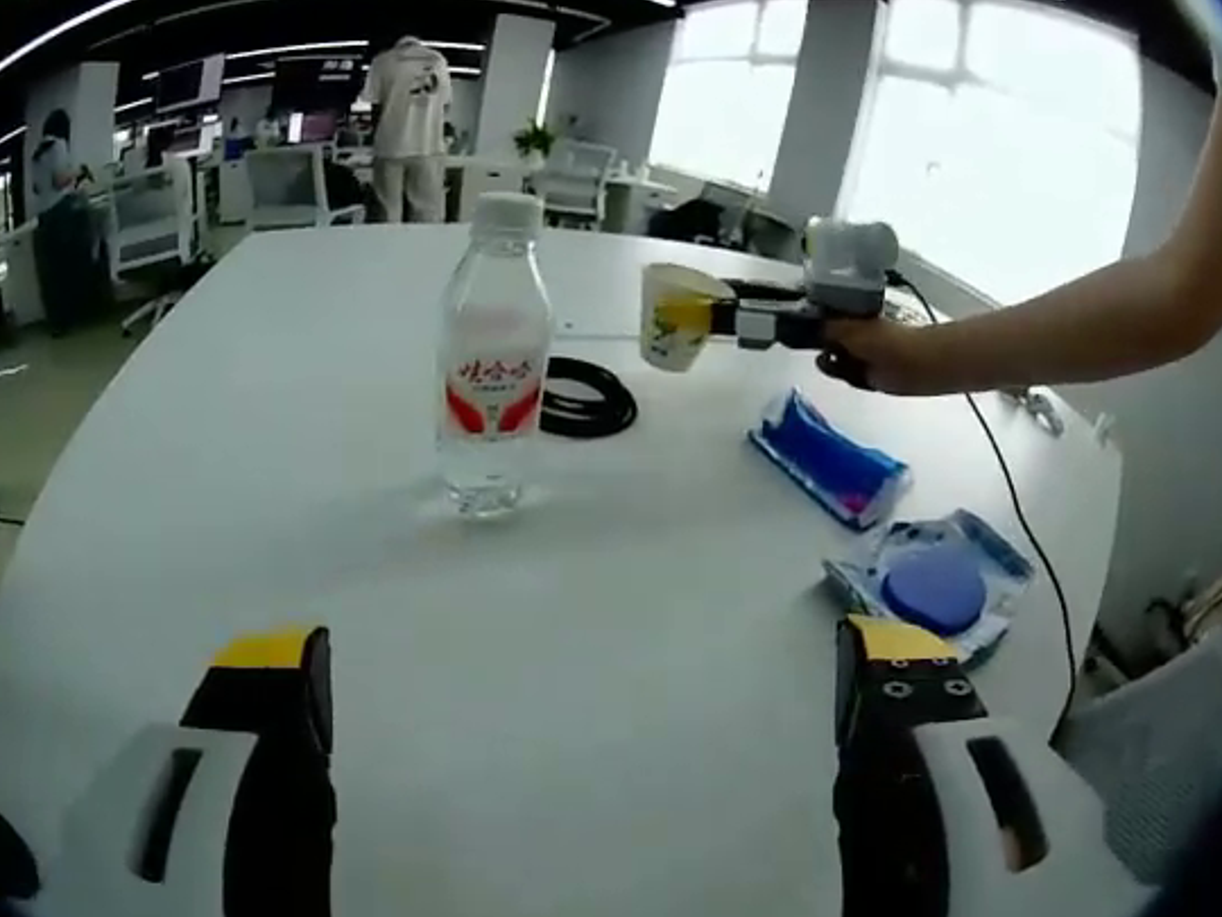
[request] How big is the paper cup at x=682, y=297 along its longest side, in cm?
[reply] Looks like 8.9 cm.
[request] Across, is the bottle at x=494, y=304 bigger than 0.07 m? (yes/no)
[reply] no
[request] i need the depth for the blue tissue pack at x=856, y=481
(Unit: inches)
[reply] Somewhere near 13.1 in.
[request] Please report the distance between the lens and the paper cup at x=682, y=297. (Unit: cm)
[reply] Looks like 36.8 cm.
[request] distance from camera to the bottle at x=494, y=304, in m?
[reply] Somewhere near 0.203 m.
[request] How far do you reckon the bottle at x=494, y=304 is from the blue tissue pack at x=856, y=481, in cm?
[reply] I'd say 30.7 cm.
